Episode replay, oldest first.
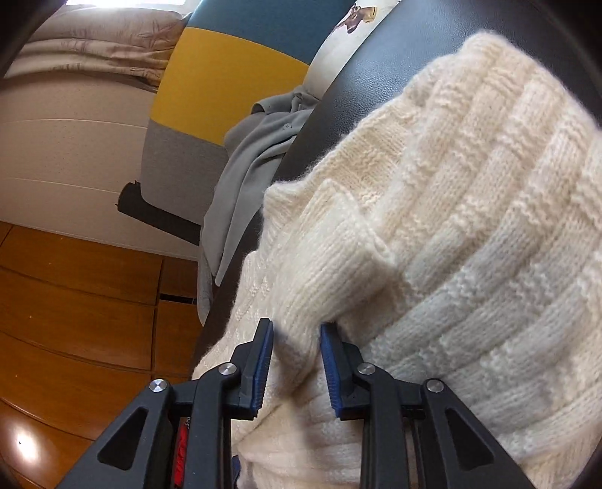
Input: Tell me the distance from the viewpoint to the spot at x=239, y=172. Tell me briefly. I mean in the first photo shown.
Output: It's roughly 57.1cm from the lens.
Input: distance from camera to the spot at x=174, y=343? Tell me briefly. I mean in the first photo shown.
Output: It's about 108.0cm away.
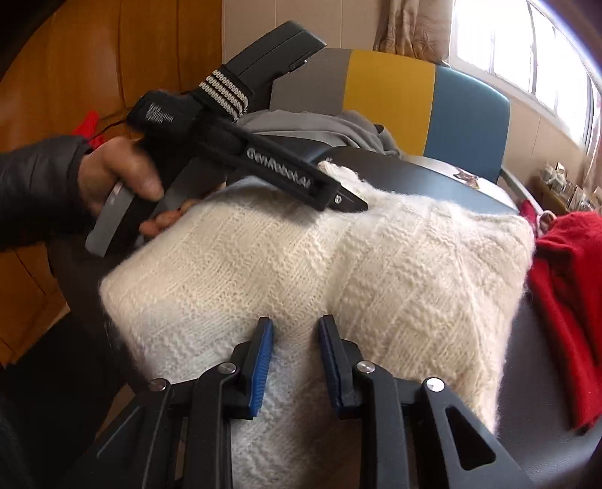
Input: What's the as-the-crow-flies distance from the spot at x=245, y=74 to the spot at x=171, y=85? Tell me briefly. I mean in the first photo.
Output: They're about 26.6cm apart.
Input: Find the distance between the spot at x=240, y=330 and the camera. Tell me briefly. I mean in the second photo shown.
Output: It's about 10.9cm away.
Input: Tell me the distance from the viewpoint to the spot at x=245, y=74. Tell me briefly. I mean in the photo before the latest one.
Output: It's about 52.8cm away.
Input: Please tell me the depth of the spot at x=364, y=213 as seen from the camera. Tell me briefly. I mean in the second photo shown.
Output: Looks like 13.8cm.
